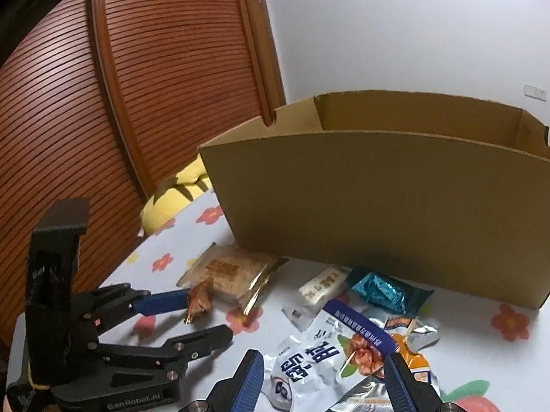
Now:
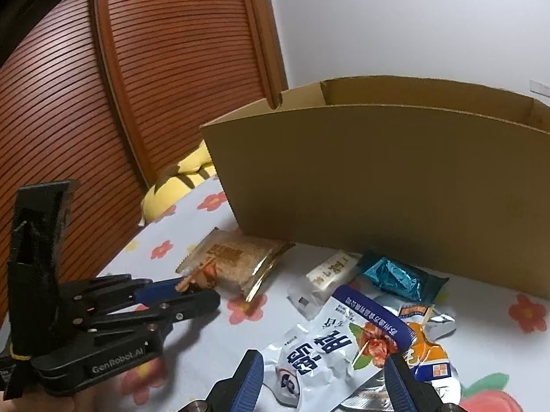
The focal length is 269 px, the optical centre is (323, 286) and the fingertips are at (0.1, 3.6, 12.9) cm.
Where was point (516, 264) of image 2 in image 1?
[498, 276]
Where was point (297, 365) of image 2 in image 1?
[289, 373]
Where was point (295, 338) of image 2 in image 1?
[288, 349]
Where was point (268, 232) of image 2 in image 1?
[263, 247]
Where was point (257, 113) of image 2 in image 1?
[253, 136]
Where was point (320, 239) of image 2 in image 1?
[312, 254]
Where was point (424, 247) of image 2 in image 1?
[409, 261]
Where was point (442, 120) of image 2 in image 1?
[427, 145]
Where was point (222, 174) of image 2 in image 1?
[219, 194]
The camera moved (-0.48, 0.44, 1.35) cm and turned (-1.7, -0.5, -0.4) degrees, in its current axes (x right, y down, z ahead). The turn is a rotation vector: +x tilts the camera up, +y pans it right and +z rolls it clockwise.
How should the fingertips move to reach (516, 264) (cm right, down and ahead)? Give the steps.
Match in image 1: (498, 276)
Lens distortion: too large to triangulate
Estimated depth ~ 15.2 cm
Right of the camera ~ 13.5 cm
Down from the camera ~ -1.5 cm
Offset = (right, down, depth) - fingertips = (13.5, -1.5, 15.2) - (0.1, 3.6, 12.9) = (13.4, -5.1, 2.3) cm
Would closing now pinch that exact spot? no
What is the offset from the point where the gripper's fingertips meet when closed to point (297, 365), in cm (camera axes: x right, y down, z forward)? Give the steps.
Match in image 1: (289, 373)
Lens distortion: small
Without the rotation = (289, 373) rotated by (1.7, 0.5, 0.4) degrees = (291, 364)
Parallax in x = 291 - 297 = -6 px, too small to triangulate
Estimated depth ~ 14.2 cm
Right of the camera = (x - centre x) * depth / focal length = (297 - 323) * 14.2 / 269 = -1.4 cm
Down from the camera = (y - centre y) * depth / focal length = (365 - 286) * 14.2 / 269 = 4.2 cm
Offset = (right, down, depth) - fingertips = (-1.4, 4.2, 14.2) - (0.1, 3.6, 12.9) = (-1.5, 0.6, 1.3) cm
Would closing now pinch that exact spot? maybe
